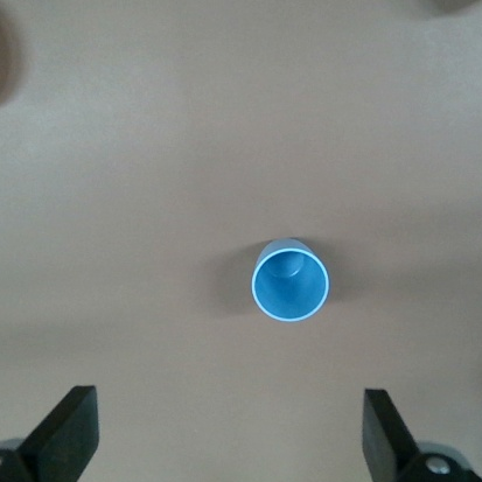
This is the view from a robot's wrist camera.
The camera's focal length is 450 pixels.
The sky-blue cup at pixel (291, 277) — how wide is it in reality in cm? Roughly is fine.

8

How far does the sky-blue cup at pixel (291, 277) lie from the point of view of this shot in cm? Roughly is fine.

56

